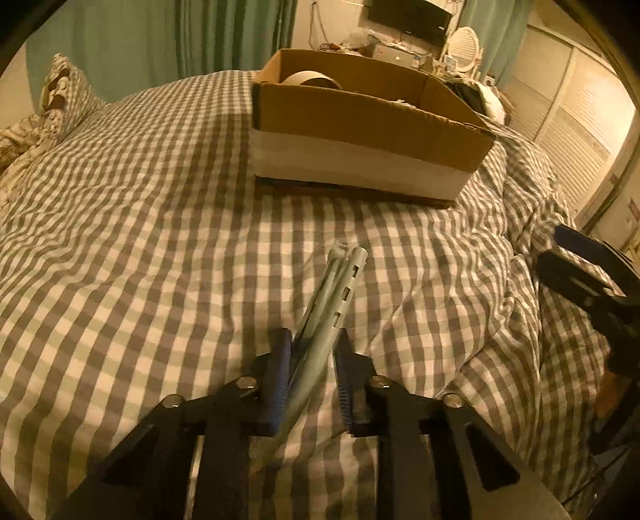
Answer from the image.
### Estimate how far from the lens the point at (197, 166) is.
229 mm.

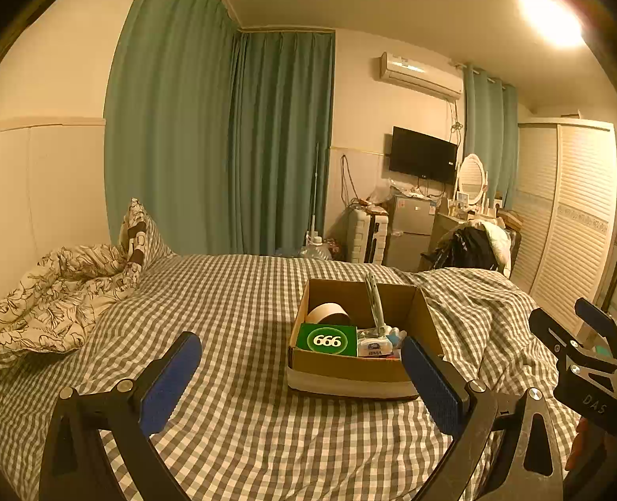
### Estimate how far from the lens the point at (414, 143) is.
2001 mm.

